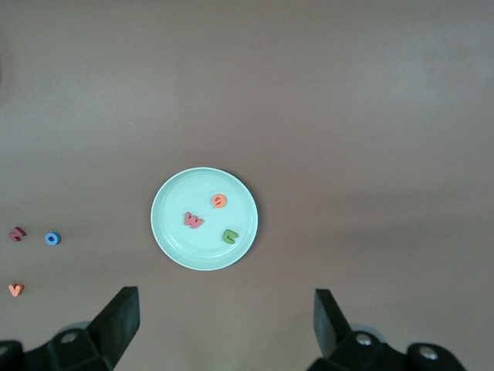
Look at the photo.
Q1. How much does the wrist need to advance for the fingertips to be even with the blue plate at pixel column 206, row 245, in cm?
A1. That'd be 41.2 centimetres.

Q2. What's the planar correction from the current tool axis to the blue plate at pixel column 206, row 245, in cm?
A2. Move 6.8 centimetres to the left and 10.3 centimetres down.

